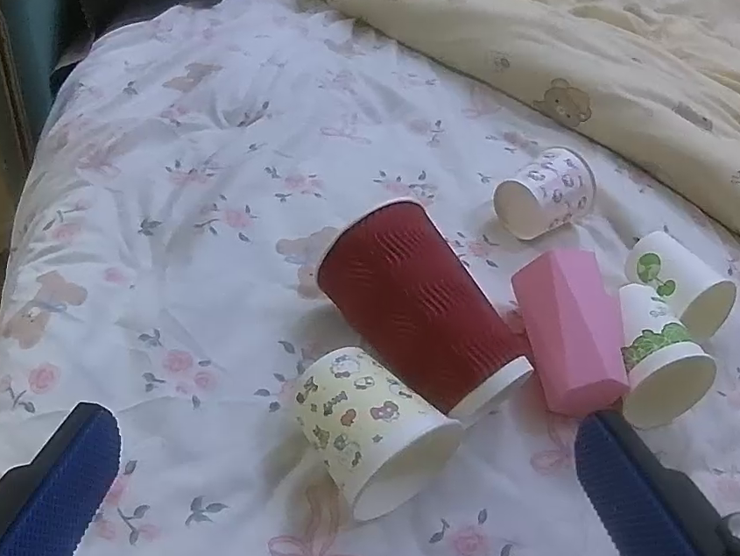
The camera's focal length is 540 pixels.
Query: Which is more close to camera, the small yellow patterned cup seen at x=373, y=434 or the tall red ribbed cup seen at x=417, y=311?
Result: The small yellow patterned cup.
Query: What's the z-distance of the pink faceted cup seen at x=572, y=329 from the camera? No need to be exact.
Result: 31 cm.
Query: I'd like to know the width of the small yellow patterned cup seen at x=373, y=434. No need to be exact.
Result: 6 cm.
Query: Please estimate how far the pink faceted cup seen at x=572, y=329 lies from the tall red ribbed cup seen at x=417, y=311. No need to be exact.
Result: 10 cm.
